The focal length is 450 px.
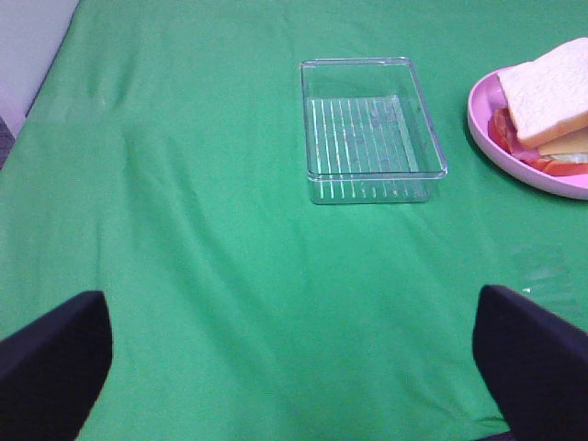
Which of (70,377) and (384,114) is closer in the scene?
(70,377)

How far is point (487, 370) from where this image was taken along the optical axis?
115 mm

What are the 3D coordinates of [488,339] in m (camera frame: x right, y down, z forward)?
(0.049, 0.035, 0.114)

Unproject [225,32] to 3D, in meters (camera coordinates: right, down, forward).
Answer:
(-0.098, -0.246, 0.669)

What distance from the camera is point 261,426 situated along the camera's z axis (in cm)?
33.1

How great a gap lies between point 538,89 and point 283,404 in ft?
1.364

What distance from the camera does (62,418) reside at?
0.319 feet

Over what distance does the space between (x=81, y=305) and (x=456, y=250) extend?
38.3cm

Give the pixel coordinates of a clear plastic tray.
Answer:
[373,130]

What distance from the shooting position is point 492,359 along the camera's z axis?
11.2 centimetres

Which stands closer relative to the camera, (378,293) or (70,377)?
(70,377)

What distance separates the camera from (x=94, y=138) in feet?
1.716

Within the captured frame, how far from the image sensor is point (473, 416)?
1.101 feet

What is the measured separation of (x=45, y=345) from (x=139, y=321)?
311 mm

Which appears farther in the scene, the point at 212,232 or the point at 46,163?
the point at 46,163

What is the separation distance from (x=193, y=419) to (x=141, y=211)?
20.7 cm

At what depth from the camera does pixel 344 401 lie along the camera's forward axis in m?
0.342

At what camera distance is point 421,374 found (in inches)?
13.99
